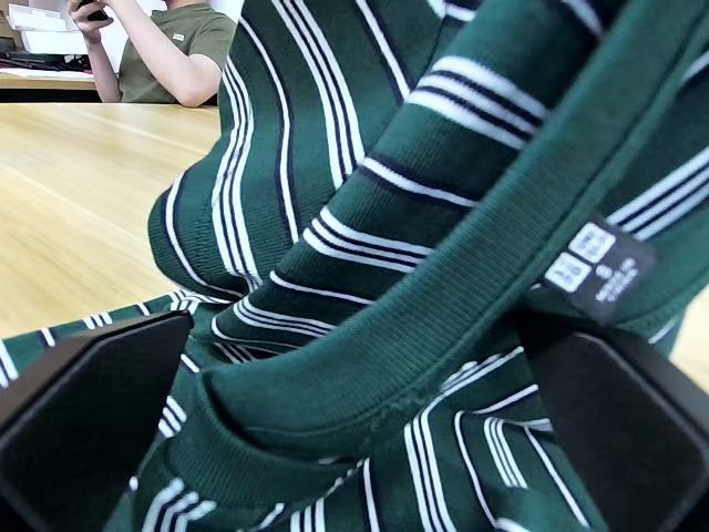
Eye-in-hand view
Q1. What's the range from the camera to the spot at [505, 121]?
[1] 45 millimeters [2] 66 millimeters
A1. [2]

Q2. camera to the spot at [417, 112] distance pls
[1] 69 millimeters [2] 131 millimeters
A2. [1]

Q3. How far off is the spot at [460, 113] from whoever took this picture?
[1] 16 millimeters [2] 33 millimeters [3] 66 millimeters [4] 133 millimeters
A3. [3]

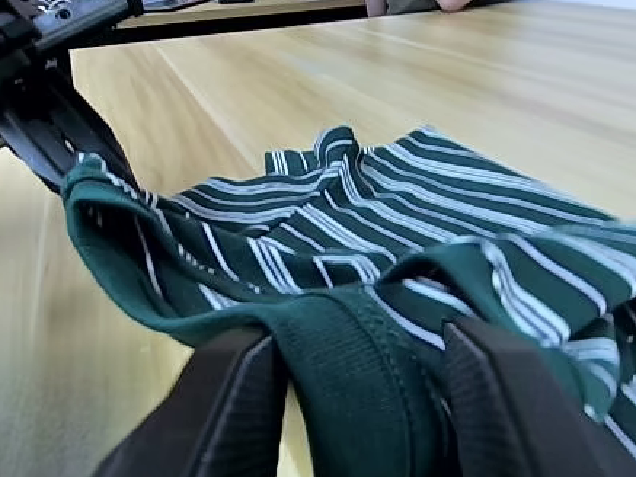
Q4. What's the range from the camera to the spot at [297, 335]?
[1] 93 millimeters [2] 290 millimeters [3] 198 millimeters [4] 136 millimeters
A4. [1]

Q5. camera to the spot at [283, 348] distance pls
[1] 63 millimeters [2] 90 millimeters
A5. [2]

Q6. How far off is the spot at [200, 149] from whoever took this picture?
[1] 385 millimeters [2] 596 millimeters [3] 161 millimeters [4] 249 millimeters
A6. [1]

